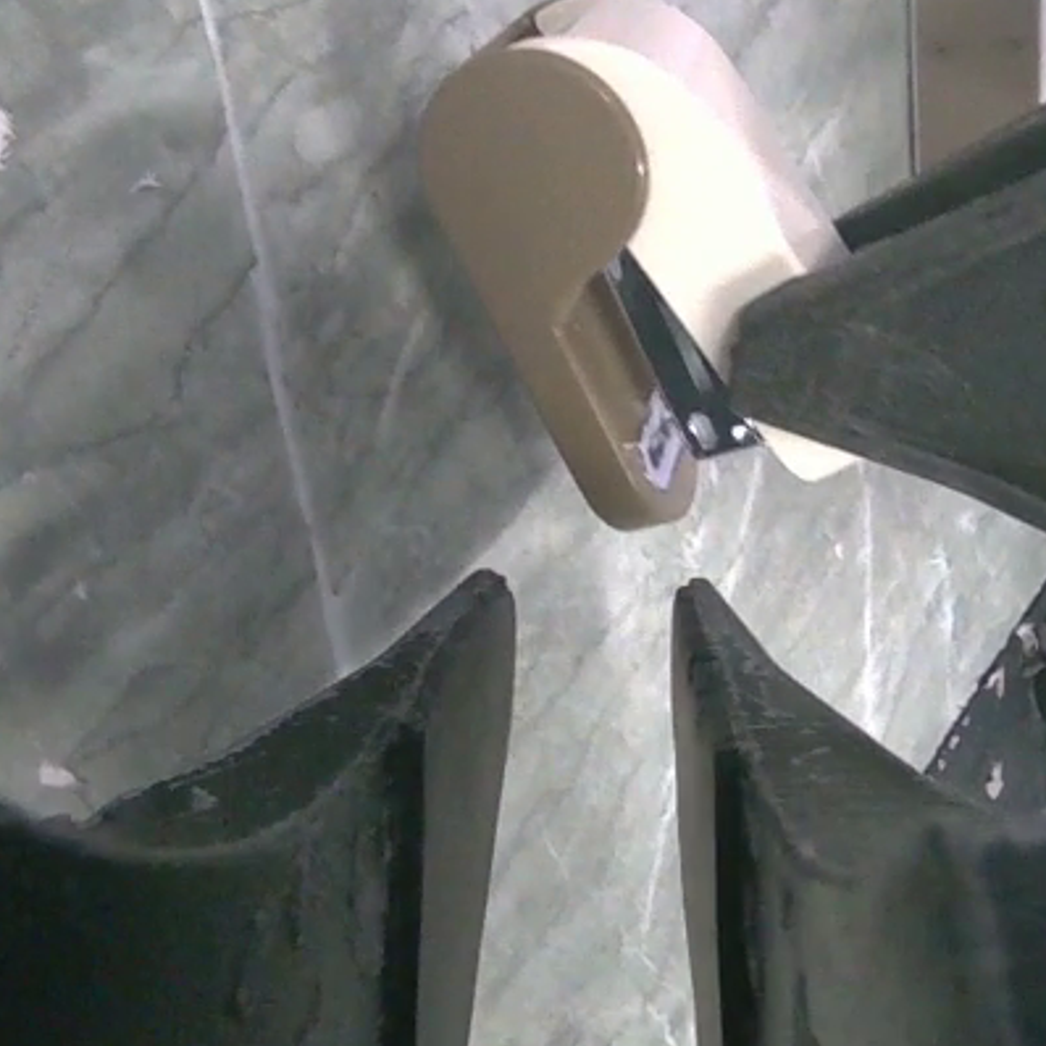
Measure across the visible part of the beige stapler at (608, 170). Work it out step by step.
Actual span ≈ 5.5 cm
Endpoints: (528, 16), (751, 443)
Span in pixels = sqrt((751 - 528)^2 + (443 - 16)^2) = 482 px
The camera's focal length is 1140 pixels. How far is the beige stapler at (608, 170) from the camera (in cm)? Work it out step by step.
Distance = focal length * actual span / span in pixels = 1140 * 5.5 / 482 = 13.0 cm
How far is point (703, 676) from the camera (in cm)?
10.7
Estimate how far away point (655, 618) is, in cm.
19.7
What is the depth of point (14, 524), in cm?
11.8
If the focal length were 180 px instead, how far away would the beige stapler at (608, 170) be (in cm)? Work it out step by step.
Distance = focal length * actual span / span in pixels = 180 * 5.5 / 482 = 2.1 cm
